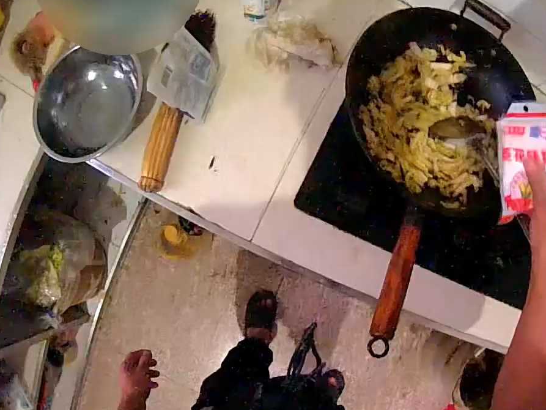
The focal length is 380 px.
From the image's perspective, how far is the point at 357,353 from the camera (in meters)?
1.41

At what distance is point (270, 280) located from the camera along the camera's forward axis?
140.3 cm

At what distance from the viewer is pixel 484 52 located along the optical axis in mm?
564

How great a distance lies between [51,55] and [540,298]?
889 mm

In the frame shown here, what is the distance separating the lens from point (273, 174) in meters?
0.65

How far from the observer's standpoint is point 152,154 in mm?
610

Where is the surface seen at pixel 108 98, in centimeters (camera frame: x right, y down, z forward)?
(-30.8, -18.5, 62.0)

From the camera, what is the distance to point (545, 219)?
0.31 metres

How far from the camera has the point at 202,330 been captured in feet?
4.73

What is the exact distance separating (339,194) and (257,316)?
0.95 meters

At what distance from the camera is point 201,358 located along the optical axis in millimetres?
1421

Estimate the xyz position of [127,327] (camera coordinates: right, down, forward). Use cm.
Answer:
(-61.8, 48.3, 140.5)

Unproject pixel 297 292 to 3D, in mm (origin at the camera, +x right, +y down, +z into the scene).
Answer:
(85, 331, 1408)

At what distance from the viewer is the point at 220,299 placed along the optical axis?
4.772ft
